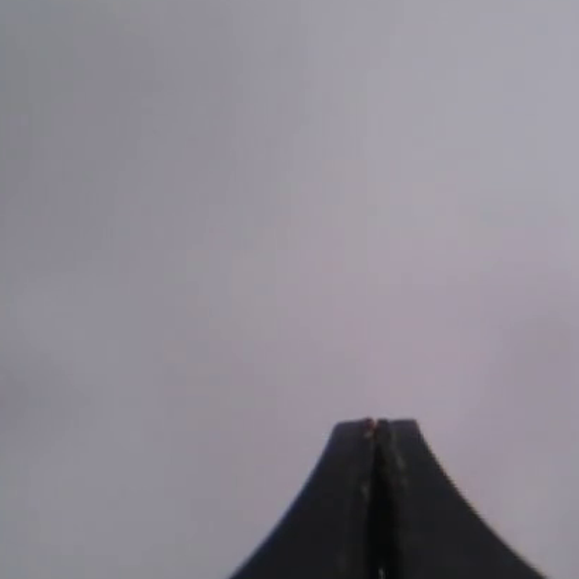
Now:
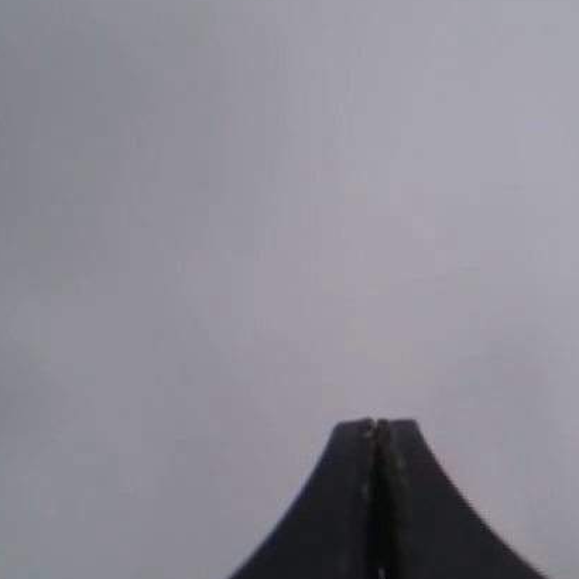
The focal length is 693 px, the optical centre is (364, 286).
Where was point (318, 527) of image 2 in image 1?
on the gripper
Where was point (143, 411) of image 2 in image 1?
[157, 410]
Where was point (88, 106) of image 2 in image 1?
[102, 93]
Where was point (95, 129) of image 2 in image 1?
[109, 117]
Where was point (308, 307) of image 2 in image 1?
[328, 303]
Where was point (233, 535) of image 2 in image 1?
[250, 539]
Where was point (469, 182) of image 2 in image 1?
[498, 174]
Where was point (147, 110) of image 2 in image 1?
[163, 98]
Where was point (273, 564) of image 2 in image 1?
on the gripper
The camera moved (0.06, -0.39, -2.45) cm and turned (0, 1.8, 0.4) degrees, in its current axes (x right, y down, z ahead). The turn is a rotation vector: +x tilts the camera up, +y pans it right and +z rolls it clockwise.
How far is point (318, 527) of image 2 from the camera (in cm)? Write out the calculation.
Match in image 1: it moves with the camera, so can't triangulate
Estimated depth ~ 8.3 cm
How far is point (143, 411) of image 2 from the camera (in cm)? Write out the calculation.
Match in image 1: (157, 410)
Lens distortion: small
Corrected for the turn = (157, 410) rotated by (0, -1.8, -0.4) degrees = (134, 413)
Parallax in x = 134 - 143 = -9 px, too small to triangulate
Estimated depth ~ 57.3 cm
